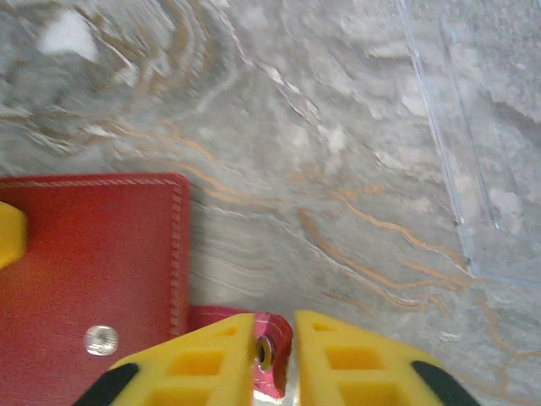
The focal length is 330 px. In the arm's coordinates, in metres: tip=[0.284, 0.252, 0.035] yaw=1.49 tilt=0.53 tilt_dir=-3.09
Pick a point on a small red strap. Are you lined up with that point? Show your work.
Small red strap: pixel (268, 349)
Where the gripper would land: (276, 323)
Gap right in the image ~ -0.001 m
Gap up in the image ~ -0.007 m
Image right, in the arm's axes = (cos(yaw), sin(yaw)) = (cos(1.49), sin(1.49)) = (0.081, 0.997)
Image up, in the arm's axes = (-sin(yaw), cos(yaw)) = (-0.997, 0.081)
Move = gap right * image right + gap up * image up = -0.001 * (0.081, 0.997) + (-0.007) * (-0.997, 0.081) = (0.007, -0.002) m
New position = tip + move = (0.284, 0.252) + (0.007, -0.002) = (0.291, 0.250) m
Distance to move = sqrt(0.007**2 + (-0.002)**2) = 0.007 m
Lined up (within 0.02 m)? 0.007 < 0.02, so yes
